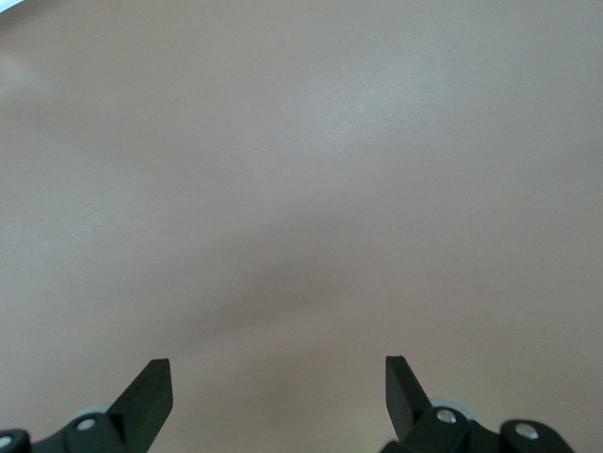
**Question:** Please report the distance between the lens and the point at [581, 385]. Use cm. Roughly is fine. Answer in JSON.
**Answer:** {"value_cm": 64}

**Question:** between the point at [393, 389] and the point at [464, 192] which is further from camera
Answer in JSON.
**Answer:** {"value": "point at [464, 192]"}

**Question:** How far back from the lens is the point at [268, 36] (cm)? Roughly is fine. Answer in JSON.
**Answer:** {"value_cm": 57}

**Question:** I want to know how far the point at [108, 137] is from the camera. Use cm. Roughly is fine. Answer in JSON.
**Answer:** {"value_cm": 61}

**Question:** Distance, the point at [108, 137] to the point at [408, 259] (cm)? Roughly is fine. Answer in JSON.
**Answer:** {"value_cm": 55}

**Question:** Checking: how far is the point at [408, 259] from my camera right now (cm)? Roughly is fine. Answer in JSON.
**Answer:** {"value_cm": 62}

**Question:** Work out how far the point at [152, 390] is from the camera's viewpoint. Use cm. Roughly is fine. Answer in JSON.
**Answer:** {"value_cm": 13}

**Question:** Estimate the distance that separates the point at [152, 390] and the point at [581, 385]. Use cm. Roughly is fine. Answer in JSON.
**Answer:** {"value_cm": 78}

